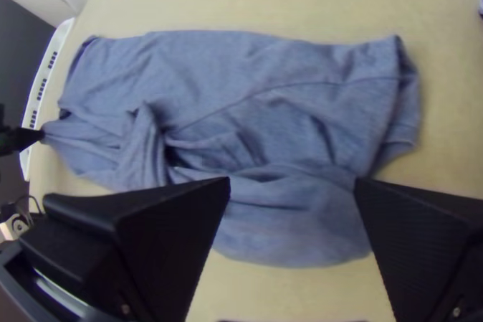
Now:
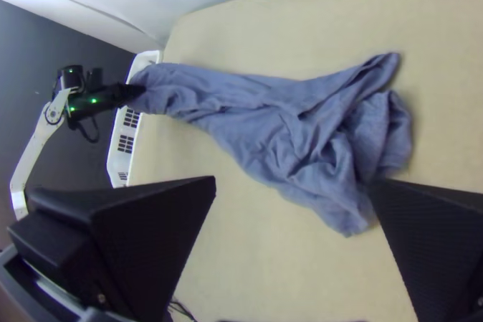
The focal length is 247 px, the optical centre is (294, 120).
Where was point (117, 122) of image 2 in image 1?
[32, 94]
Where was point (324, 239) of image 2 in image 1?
hidden
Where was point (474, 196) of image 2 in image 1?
on the gripper
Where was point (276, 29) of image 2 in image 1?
out of view
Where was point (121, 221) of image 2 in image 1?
on the gripper
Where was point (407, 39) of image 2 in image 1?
out of view
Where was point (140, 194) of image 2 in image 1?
on the gripper
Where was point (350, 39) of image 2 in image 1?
out of view
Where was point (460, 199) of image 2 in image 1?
on the gripper
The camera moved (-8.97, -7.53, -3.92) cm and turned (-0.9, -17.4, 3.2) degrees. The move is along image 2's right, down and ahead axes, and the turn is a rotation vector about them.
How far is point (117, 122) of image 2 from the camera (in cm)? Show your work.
In image 1: (32, 94)
Lens distortion: too large to triangulate
Estimated depth ≈ 91.9 cm
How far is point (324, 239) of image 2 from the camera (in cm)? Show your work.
In image 1: hidden, so can't triangulate
Estimated depth ≈ 30.2 cm
